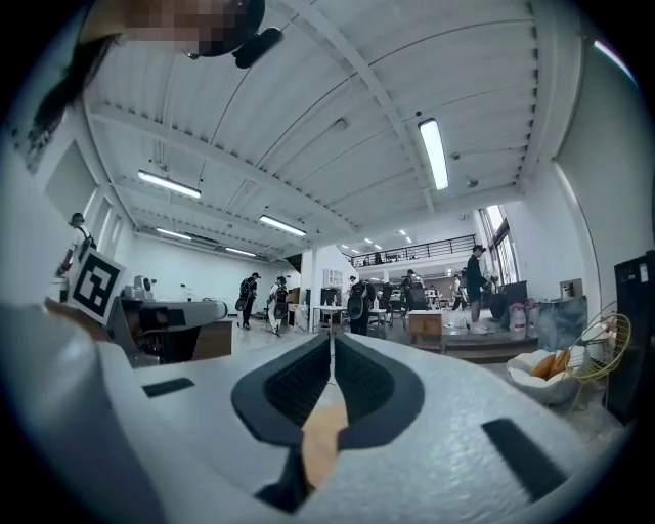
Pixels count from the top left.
distance from camera to point 404,333? Roughly is fine. Answer: 2.9 meters
What distance is there between point 257,162 and point 209,346? Roughly is fine. Answer: 2.4 meters
Please report the distance between the lens and point 202,248. Roughly is fine. Answer: 4.5 meters
Tell me the distance from the camera to point 361,306. Roughly is fine. Answer: 2.8 meters
Range to point 257,162? Roughly is fine. Answer: 1.9 meters
Is point 209,169 nearer to the camera than point 209,346, or the other way round? Answer: point 209,346
Q: distance between point 404,333 and point 329,234? Roughly is fine. Answer: 3.2 meters
